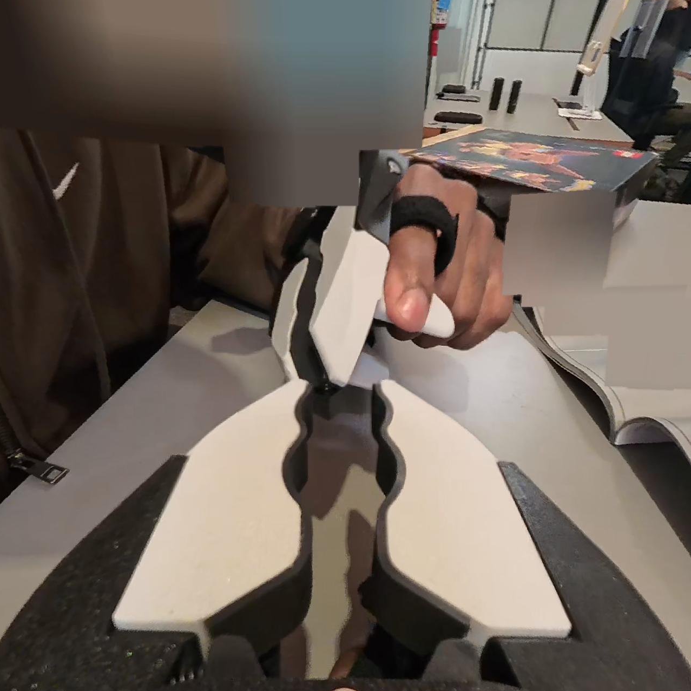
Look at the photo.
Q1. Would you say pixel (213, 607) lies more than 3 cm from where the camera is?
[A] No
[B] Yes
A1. [B] Yes

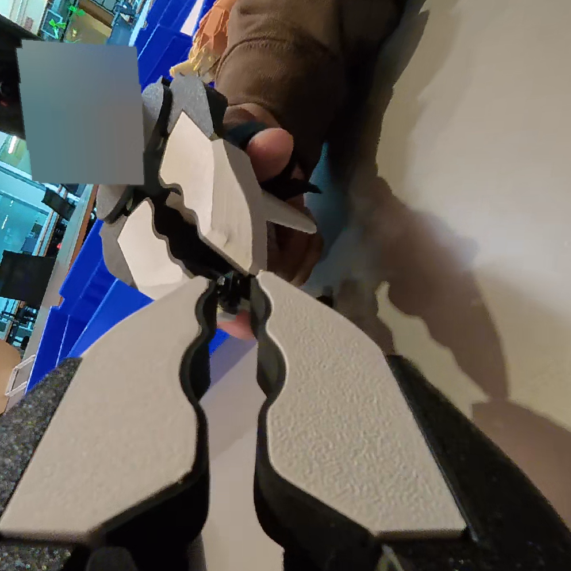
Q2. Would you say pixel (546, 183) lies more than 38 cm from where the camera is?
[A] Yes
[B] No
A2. [B] No

